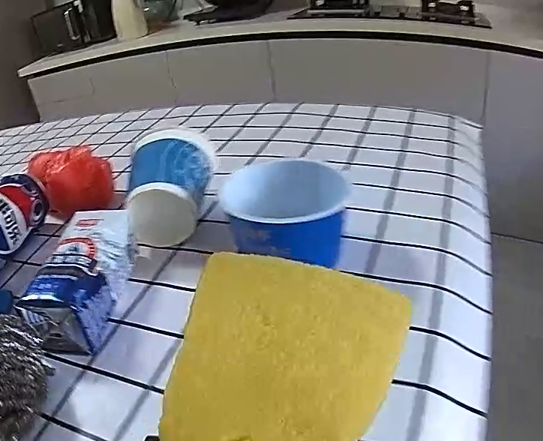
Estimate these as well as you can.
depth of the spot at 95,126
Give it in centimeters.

Approximately 63.7 centimeters.

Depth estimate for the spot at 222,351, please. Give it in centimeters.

Its depth is about 11.8 centimeters.

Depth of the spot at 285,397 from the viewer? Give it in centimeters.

10.7 centimeters.

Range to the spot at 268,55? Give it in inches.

Estimated at 63.3 inches.

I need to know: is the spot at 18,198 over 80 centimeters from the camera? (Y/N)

N

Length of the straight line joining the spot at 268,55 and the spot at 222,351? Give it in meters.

Looks like 1.621 meters.

